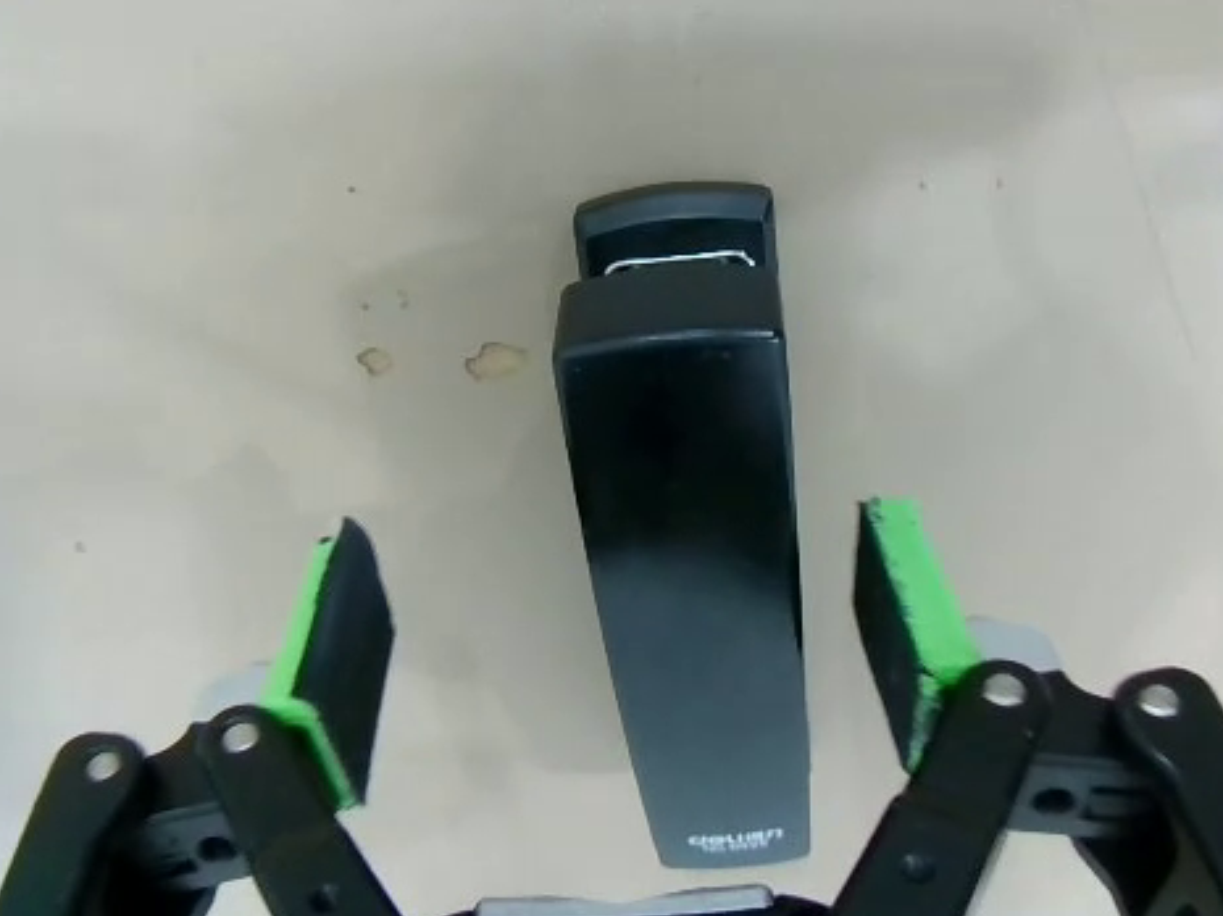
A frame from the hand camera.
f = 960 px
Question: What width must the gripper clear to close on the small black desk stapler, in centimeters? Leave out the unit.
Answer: 3

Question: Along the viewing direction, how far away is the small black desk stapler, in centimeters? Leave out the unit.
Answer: 12

